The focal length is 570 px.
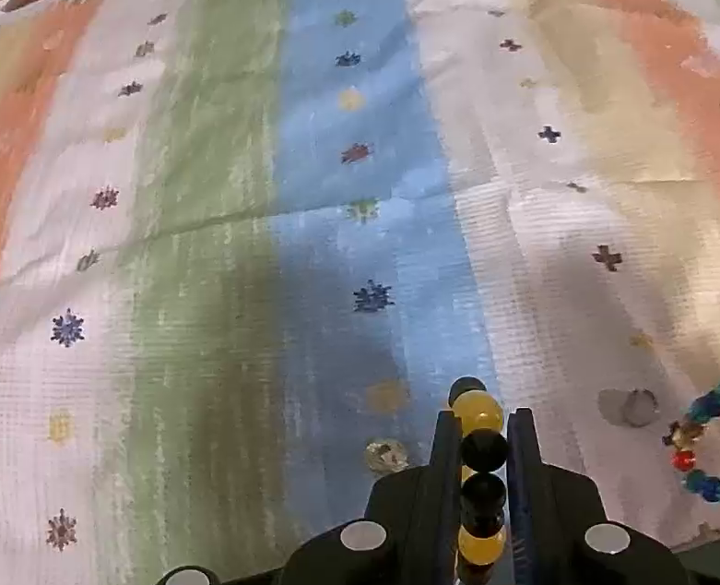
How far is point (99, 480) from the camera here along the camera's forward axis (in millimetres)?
267

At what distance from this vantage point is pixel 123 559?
243mm

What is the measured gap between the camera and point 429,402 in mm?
281

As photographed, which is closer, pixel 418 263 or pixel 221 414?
pixel 221 414

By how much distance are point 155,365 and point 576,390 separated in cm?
22.9

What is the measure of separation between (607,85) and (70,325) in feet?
1.40

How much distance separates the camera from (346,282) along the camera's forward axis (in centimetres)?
32.4

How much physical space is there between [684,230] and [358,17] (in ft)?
1.10

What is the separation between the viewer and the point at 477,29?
0.45 metres

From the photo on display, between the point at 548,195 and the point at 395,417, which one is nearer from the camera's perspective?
the point at 395,417

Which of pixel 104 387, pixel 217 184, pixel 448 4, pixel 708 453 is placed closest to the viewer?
pixel 708 453

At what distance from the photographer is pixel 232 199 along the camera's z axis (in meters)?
0.36

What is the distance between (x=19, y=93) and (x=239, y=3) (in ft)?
0.78

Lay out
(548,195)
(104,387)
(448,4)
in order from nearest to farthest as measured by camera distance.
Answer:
(104,387) → (548,195) → (448,4)

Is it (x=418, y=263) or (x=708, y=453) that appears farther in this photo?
(x=418, y=263)

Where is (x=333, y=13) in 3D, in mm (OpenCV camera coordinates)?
(-34, -254, 478)

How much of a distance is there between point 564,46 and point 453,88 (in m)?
0.12

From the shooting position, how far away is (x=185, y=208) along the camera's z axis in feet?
1.20

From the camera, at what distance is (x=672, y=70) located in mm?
416

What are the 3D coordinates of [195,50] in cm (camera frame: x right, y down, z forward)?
(-15.6, -21.2, 46.3)

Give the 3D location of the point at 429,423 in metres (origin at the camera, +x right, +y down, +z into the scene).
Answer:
(0.033, 0.065, 0.276)

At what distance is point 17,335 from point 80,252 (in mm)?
71

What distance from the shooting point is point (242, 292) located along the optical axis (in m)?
0.33
